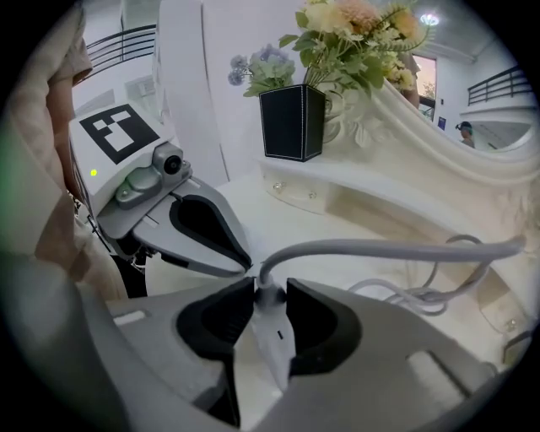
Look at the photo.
the spot at pixel (356, 270) vs the spot at pixel (164, 156) farther ... The spot at pixel (356, 270)
the spot at pixel (313, 278) depth estimate ... 0.146 meters
estimated depth of the spot at pixel (289, 243) ... 0.193 meters
range to the spot at pixel (333, 192) ... 0.218 meters
distance camera to the spot at pixel (377, 229) ... 0.193 meters
the spot at pixel (298, 214) range from camera ... 0.242 meters
3D distance between the spot at pixel (289, 243) and the spot at pixel (313, 278) ... 0.063 meters
